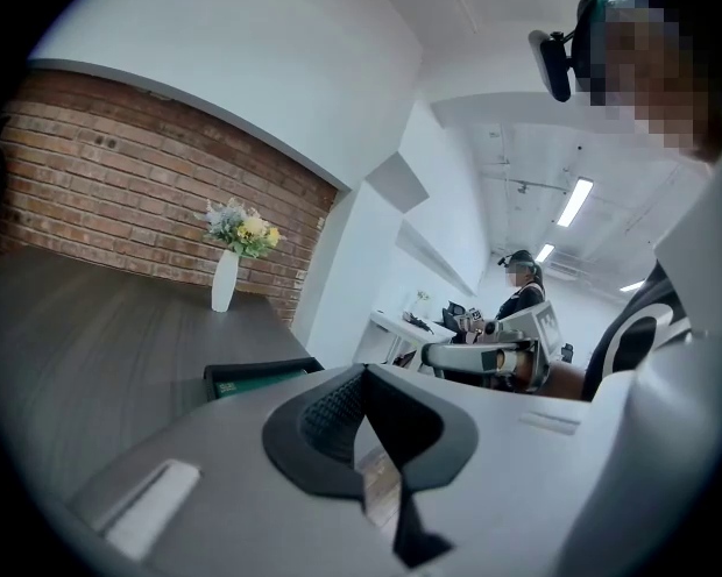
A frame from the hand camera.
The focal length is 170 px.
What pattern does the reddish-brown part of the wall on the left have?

Rows of bricks

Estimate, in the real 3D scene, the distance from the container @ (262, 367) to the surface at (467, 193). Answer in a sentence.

Between the container @ (262, 367) and the surface at (467, 193), the distance is 268.8cm.

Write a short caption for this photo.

A gripper's view of a room with flowers in a vase on a dark table and people wearing head-mounted gear.

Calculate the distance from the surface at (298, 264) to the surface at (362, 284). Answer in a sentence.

The vector from the surface at (298, 264) to the surface at (362, 284) has a length of 37.3cm.

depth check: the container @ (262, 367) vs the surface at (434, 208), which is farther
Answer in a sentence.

In this photo, of the container @ (262, 367) and the surface at (434, 208), the more distant one is the surface at (434, 208).

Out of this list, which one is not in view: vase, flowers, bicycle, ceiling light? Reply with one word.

Bicycle

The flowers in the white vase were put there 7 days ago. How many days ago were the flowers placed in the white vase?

The flowers were placed in the vase 7 days ago.

